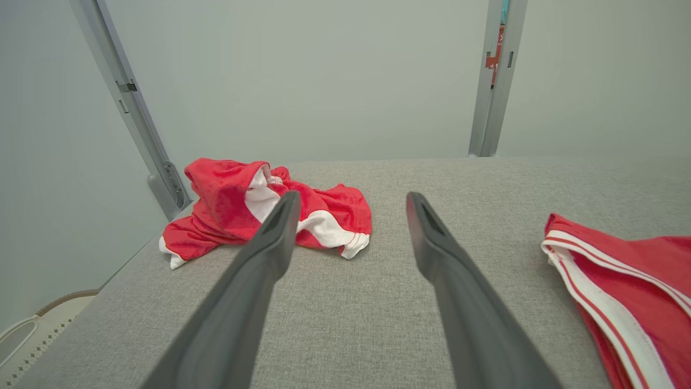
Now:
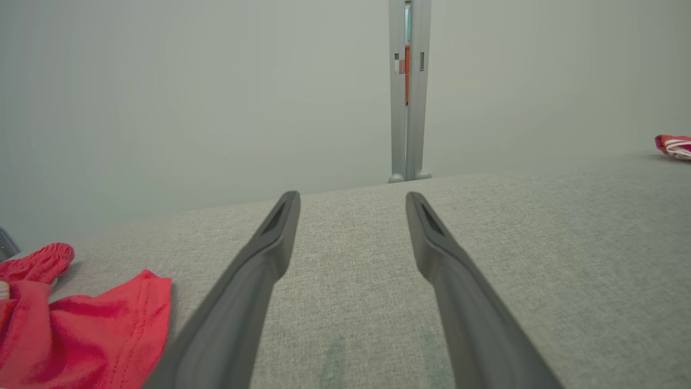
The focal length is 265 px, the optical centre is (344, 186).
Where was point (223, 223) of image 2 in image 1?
[366, 167]
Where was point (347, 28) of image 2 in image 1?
[449, 29]
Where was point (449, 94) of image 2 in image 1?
[531, 88]
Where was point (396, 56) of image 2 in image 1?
[488, 54]
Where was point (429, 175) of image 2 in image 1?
[500, 156]
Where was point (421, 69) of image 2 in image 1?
[508, 66]
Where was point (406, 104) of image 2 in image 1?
[490, 92]
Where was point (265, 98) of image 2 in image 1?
[374, 83]
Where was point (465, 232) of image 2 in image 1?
[527, 185]
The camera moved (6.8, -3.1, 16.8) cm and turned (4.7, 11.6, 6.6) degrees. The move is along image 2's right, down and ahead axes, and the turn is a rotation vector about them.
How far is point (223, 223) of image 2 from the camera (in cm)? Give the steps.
Same point in image 1: (366, 167)
Lens distortion: small
Without the rotation = (366, 167) rotated by (-4.7, -11.6, -6.6) degrees = (311, 189)
Shift in x = 311 − 223 = 88 px
Pixels from centre = 311 − 344 = -33 px
Depth = (focal length × move right − pixels from centre × move ahead) / shift = (265 × 6.8 − (-33) × 16.8) / 88 = (1802 − (-554.4)) / 88 = 2356.4 / 88 = 26.8 cm
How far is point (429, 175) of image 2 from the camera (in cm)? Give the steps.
Same point in image 1: (500, 156)
Lens distortion: small
Without the rotation = (500, 156) rotated by (-4.7, -11.6, -6.6) degrees = (431, 166)
Shift in y = 166 − 175 = -9 px, too small to triangulate
Estimated depth ≈ 64.0 cm
